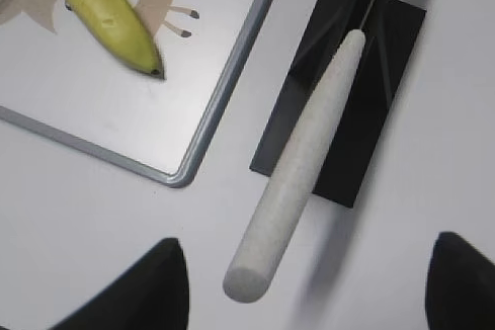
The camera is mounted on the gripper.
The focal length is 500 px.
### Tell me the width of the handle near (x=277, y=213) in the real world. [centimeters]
To fit around the handle near (x=277, y=213), the fingers should spread 1.8 centimeters.

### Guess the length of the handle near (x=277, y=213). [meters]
At full length, the handle near (x=277, y=213) measures close to 0.130 meters.

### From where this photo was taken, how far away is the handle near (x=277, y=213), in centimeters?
The range from the camera to the handle near (x=277, y=213) is 20.3 centimeters.

